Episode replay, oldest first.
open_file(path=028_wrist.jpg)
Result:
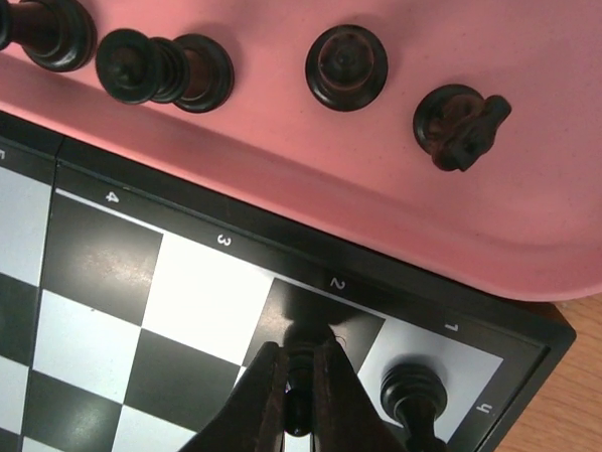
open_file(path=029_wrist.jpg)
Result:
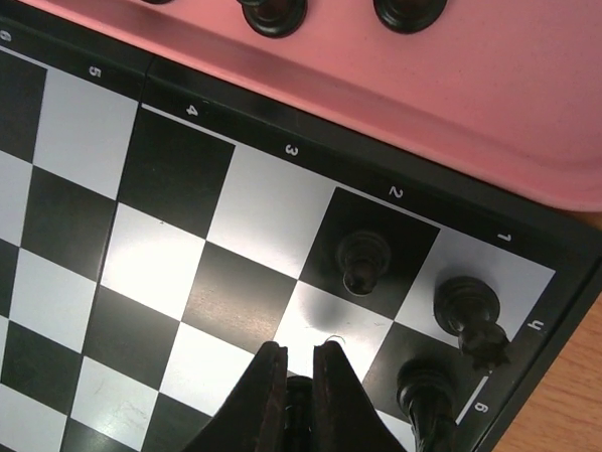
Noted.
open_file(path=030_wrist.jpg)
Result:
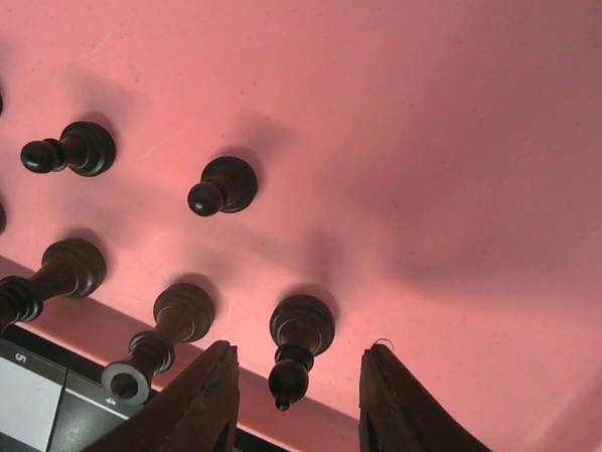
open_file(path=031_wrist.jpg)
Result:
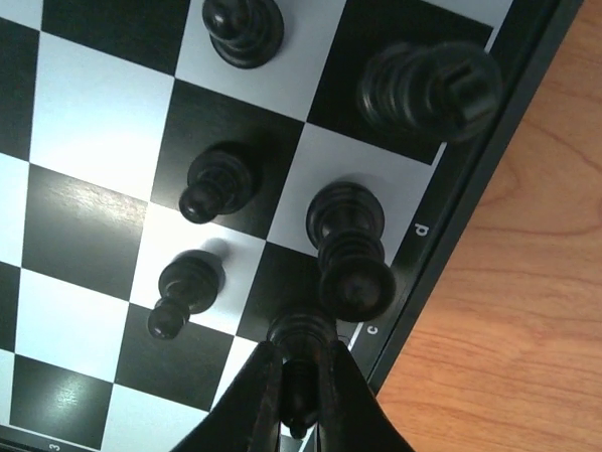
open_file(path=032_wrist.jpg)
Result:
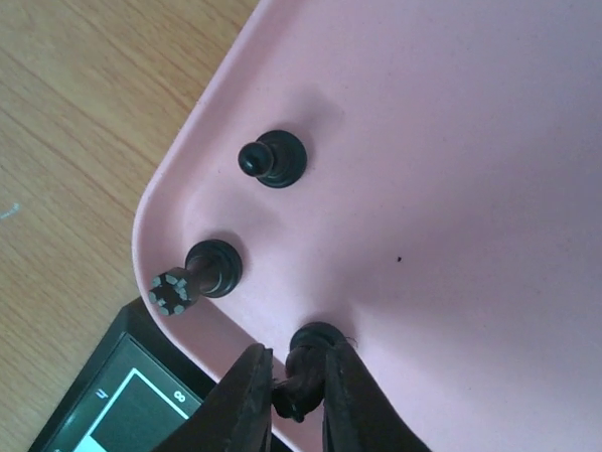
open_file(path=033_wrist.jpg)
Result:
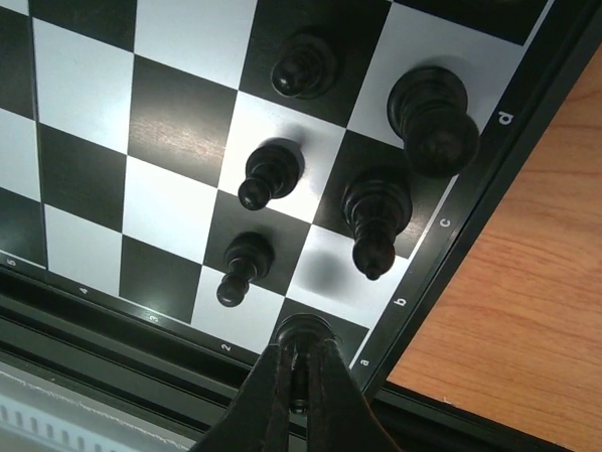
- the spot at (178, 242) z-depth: 138 mm.
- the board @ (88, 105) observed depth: 120 mm.
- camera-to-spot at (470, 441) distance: 200 mm.
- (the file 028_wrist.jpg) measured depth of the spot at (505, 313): 101 mm.
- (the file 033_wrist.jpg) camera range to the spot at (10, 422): 261 mm.
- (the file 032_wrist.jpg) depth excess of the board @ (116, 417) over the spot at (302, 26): 21 mm.
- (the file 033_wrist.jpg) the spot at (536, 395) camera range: 158 mm.
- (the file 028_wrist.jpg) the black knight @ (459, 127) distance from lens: 75 mm.
